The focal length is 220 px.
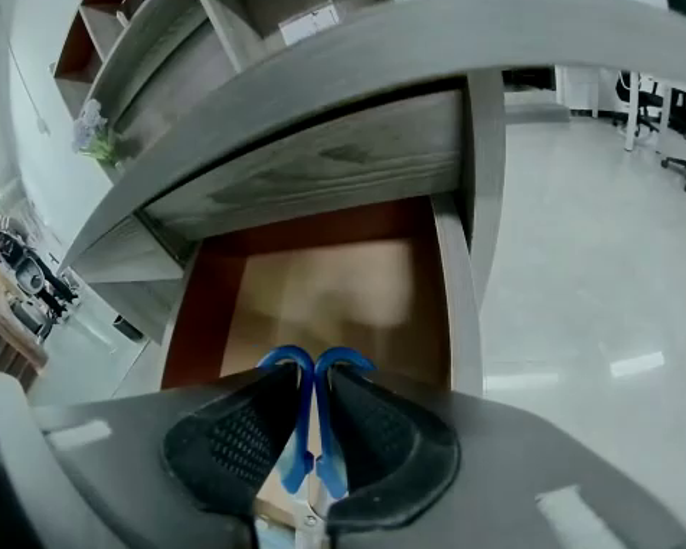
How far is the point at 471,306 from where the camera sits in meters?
0.076

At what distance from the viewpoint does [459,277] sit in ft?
0.265

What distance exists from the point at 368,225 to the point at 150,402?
0.147m

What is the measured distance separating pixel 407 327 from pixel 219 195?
0.434 feet

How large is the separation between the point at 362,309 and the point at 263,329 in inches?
3.22

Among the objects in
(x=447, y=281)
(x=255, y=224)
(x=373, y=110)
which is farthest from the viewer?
(x=255, y=224)

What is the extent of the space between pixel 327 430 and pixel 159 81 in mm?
789

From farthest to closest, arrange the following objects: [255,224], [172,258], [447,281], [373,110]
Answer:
[172,258], [255,224], [447,281], [373,110]

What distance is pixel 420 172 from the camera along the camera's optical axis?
0.274ft

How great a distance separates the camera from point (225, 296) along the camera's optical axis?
175 mm

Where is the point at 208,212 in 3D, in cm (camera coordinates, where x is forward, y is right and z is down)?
(11.6, -8.3, -3.8)

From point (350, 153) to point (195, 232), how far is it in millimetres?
130

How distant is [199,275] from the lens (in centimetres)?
15.1

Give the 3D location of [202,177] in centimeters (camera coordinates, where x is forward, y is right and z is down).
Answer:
(8.9, -6.9, -4.8)

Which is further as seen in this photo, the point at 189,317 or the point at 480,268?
the point at 189,317

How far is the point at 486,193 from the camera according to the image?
0.069 meters

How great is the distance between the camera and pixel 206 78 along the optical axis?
1.101ft

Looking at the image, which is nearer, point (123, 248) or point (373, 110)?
point (373, 110)

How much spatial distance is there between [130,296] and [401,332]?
0.784m

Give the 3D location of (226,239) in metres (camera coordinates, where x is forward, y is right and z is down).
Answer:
(0.178, -0.104, -0.031)

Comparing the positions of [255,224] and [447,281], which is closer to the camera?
[447,281]

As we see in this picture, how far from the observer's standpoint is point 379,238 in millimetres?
158

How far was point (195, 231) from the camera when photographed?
0.450ft
